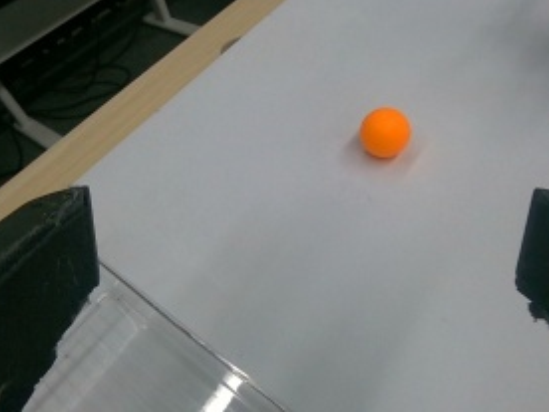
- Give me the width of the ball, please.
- Around 40 mm.
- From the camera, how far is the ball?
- Around 339 mm.
